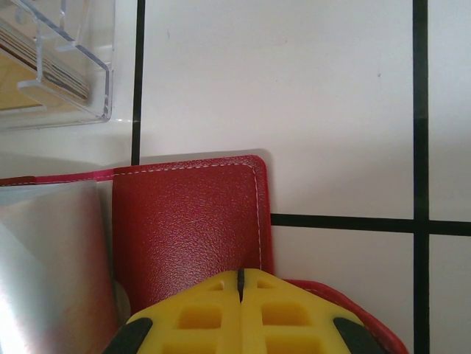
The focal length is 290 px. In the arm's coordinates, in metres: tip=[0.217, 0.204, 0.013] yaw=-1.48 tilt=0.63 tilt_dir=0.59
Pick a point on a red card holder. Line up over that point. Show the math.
Red card holder: at (192, 219)
Going straight down, the gripper lands at: (247, 282)
Gap right in the picture ≈ -0.018 m
Gap up in the picture ≈ 0.022 m
Picture right, in the arm's axes = (cos(yaw), sin(yaw)) = (cos(-1.48), sin(-1.48)) = (0.091, -0.996)
Picture up, in the arm's axes = (-sin(yaw), cos(yaw)) = (0.996, 0.091)
Move = gap right * picture right + gap up * picture up = -0.018 * (0.091, -0.996) + 0.022 * (0.996, 0.091) = (0.020, 0.020) m
New position = tip + move = (0.217, 0.204) + (0.020, 0.020) = (0.237, 0.224) m
Length of the move = sqrt(0.020^2 + 0.020^2) = 0.028 m
Lined up before moving (within 0.02 m)? 0.028 >= 0.02, so no
